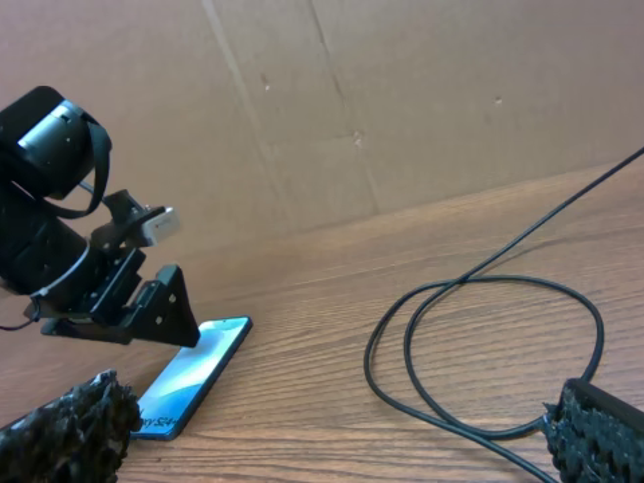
1. The gripper must shift which way to line up with the phone, left or right?
Left, no doubt.
2. How far in front of the end effector tip, along its axis, is the phone in meters?
The phone: 0.241 meters.
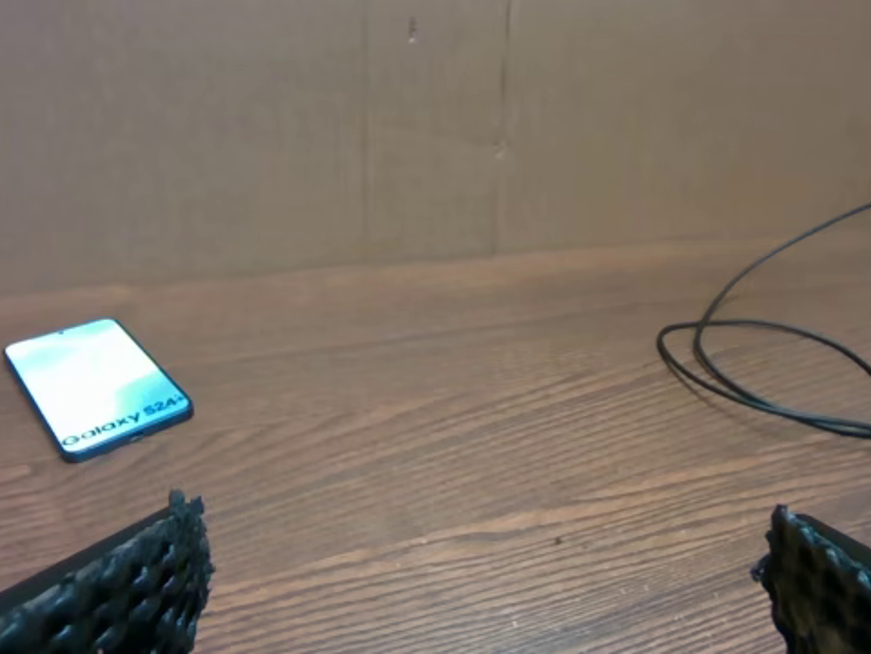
3. The gripper must shift which way to line up with the phone, left or right?
Left, no doubt.
4. How far in front of the end effector tip, along its axis, is the phone in meters?
The phone: 0.243 meters.
